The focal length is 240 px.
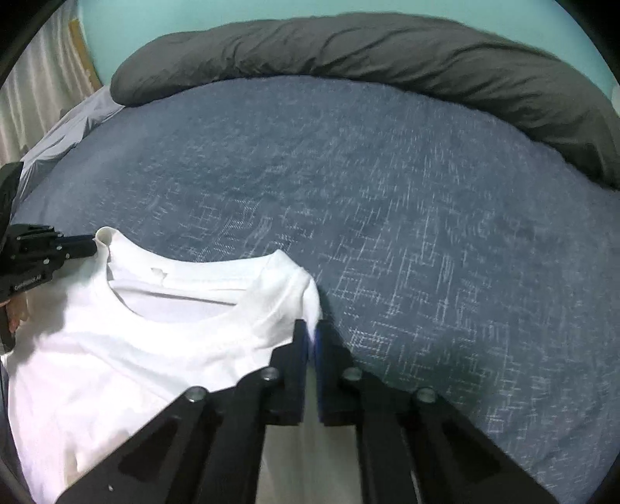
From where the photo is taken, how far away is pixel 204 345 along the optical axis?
0.122 meters

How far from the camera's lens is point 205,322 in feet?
0.423

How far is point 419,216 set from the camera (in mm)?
172

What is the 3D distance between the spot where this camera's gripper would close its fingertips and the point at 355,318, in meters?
0.027

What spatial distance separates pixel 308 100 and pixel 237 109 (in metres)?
0.121

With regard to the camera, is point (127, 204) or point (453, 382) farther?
point (127, 204)

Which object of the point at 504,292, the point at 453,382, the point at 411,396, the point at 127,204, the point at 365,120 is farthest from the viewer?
the point at 365,120

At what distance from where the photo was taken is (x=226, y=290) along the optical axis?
141 millimetres

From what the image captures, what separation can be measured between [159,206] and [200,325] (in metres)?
0.152

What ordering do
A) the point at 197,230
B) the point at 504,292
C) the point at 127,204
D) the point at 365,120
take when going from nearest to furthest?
the point at 504,292 < the point at 197,230 < the point at 127,204 < the point at 365,120

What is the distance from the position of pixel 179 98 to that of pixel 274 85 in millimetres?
285

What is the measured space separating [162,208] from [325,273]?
176 mm

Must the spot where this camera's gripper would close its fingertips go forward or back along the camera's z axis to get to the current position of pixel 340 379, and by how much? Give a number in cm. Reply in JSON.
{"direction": "back", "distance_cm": 5.2}

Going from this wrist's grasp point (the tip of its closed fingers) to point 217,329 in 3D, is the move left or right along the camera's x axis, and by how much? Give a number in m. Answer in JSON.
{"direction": "left", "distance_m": 0.053}

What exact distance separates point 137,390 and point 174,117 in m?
0.496

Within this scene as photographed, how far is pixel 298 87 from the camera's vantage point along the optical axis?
363 millimetres

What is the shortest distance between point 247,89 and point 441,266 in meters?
0.490

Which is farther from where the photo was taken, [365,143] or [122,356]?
[365,143]

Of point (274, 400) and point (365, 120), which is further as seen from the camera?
point (365, 120)

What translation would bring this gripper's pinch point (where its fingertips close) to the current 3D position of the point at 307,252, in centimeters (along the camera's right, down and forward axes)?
(-0.2, -4.5, 3.1)

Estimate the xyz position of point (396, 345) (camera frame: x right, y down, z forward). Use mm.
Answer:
(49, 44, 121)

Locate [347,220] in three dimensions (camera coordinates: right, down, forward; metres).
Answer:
(0.029, -0.033, 0.174)

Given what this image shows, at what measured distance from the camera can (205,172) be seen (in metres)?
0.228

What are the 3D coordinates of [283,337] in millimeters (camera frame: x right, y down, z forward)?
(-14, 39, 127)

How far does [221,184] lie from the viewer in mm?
211

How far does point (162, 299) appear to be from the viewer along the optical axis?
142 mm

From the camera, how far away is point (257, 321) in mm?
126
